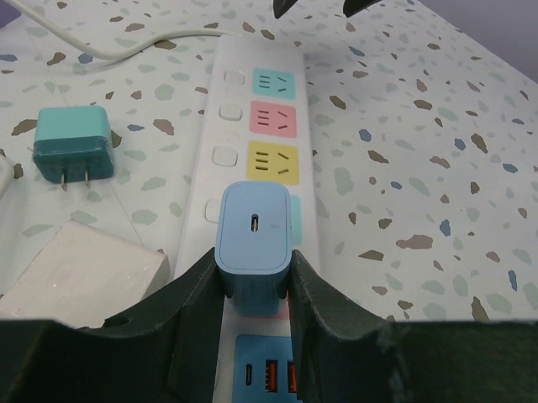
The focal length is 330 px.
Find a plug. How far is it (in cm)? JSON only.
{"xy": [73, 134], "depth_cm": 20.0}
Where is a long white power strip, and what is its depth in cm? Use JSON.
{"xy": [255, 138], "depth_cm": 22.3}
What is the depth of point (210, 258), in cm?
12.9
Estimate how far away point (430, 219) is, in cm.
25.4
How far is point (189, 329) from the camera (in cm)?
8.5
